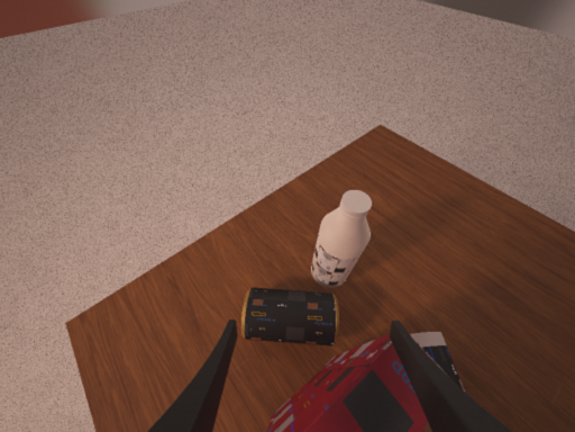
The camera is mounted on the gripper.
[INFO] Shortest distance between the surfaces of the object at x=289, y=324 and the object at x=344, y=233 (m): 0.02
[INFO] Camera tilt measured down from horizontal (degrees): 55
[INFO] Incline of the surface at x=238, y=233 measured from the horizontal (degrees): 0
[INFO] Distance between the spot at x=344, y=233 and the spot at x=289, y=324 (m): 0.13
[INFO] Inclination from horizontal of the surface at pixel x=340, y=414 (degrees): 0
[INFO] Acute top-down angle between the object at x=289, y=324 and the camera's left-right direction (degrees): 4
